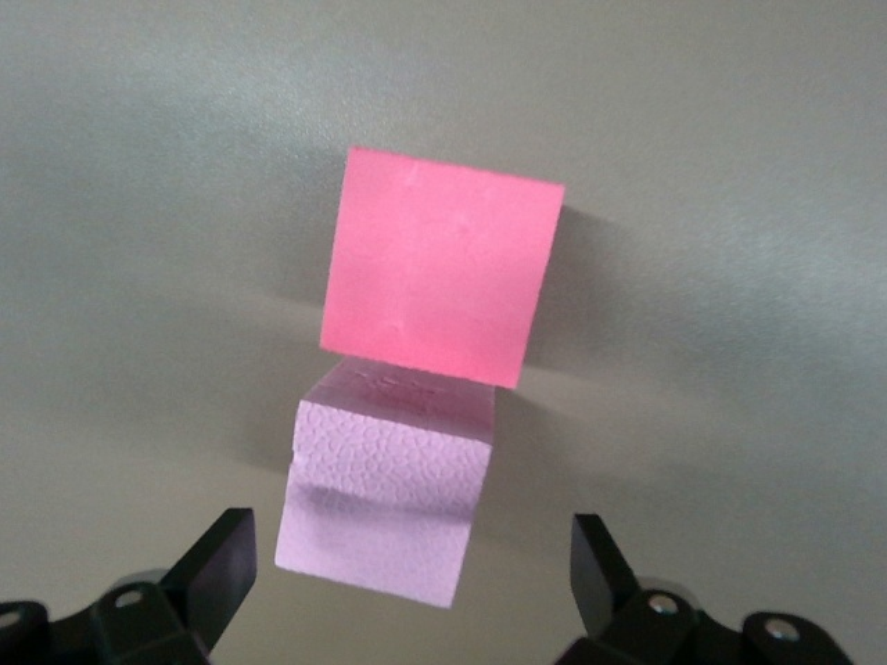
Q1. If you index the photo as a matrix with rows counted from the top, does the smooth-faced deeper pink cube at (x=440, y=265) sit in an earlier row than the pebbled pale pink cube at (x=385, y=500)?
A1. yes

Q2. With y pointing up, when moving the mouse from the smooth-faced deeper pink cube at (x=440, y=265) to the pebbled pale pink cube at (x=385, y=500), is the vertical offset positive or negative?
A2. negative

